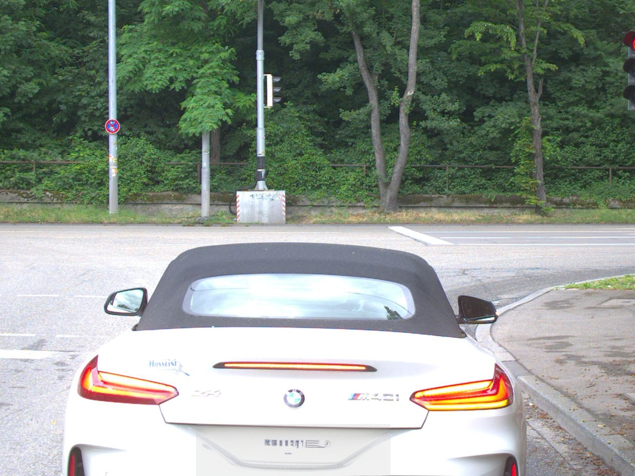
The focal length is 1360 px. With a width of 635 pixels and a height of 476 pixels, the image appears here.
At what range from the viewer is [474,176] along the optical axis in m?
41.7

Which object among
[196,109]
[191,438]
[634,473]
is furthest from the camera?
[196,109]

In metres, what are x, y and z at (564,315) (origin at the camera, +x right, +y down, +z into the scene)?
(2.91, 0.91, 16.00)

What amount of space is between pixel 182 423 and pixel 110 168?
36811mm

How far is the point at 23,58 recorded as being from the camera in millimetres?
40778

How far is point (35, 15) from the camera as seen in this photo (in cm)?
4299

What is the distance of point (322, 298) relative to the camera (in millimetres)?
4984

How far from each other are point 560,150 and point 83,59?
48.8 ft

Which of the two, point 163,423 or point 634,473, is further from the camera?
point 634,473

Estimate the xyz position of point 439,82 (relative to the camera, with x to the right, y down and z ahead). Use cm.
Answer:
(365, -464, 4082)

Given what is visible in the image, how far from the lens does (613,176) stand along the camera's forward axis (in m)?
41.7

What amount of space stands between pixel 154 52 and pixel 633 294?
25.8m

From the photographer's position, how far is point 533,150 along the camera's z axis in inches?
1583

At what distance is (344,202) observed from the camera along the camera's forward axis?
40.9 m

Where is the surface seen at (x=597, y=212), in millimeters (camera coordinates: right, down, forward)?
(8328, -773, 40448)

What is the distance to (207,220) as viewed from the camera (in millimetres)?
39110

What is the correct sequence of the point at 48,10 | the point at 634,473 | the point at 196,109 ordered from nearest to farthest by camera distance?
the point at 634,473, the point at 48,10, the point at 196,109

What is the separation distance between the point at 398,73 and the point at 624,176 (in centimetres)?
856

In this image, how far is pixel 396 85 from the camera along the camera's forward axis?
40.9m

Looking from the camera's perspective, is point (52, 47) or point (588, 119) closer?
point (588, 119)

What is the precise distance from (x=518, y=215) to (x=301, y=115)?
7.19 meters

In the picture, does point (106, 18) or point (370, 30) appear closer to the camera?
point (370, 30)

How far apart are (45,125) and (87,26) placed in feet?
11.9
